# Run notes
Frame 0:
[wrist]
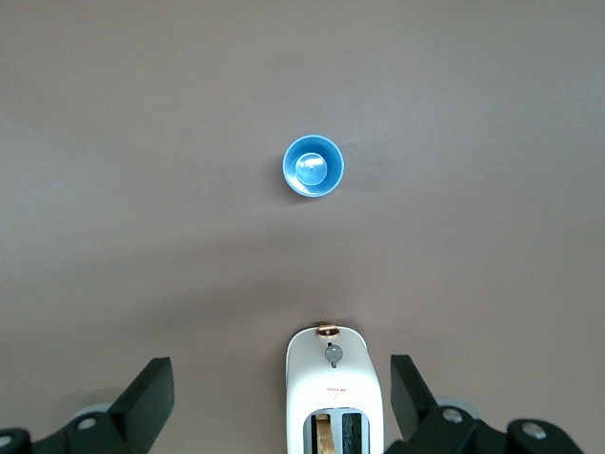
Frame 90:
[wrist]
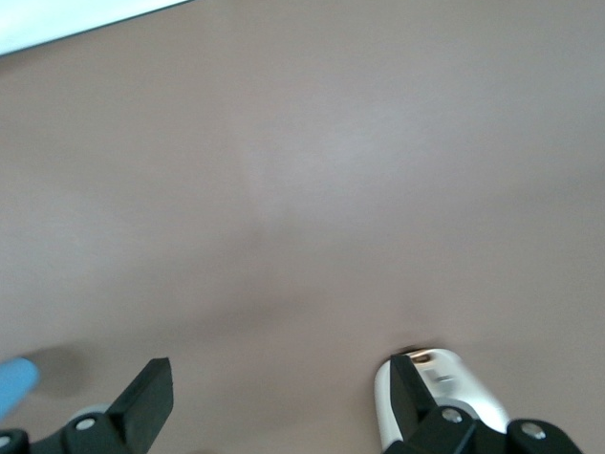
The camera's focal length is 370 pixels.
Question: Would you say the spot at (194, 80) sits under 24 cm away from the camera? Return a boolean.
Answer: False

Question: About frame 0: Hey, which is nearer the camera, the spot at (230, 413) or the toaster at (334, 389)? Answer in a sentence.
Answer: In the comparison between the spot at (230, 413) and the toaster at (334, 389), the closer to the camera is the toaster at (334, 389).

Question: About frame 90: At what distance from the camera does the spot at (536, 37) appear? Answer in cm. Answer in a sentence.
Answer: The camera sees the spot at (536, 37) at a depth of 54.6 cm.

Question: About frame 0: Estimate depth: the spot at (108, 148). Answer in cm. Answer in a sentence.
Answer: The camera's distance to the spot at (108, 148) comes out to 59.8 cm.

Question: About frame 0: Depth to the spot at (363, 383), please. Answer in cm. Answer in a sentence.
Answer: The estimated depth of the spot at (363, 383) from the camera is 49.1 cm.

